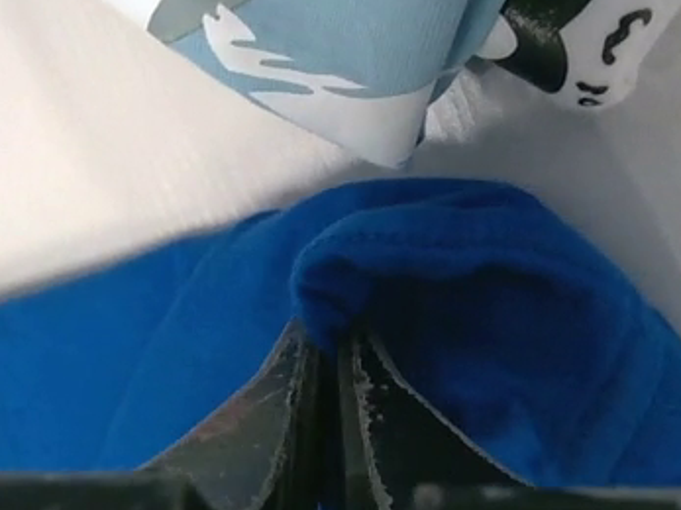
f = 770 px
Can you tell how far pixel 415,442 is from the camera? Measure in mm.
86 mm
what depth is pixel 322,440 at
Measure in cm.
9 cm
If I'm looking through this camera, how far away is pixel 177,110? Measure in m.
0.17 m
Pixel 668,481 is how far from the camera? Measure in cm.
12 cm
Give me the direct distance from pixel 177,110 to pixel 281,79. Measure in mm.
62 mm
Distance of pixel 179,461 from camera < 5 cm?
no
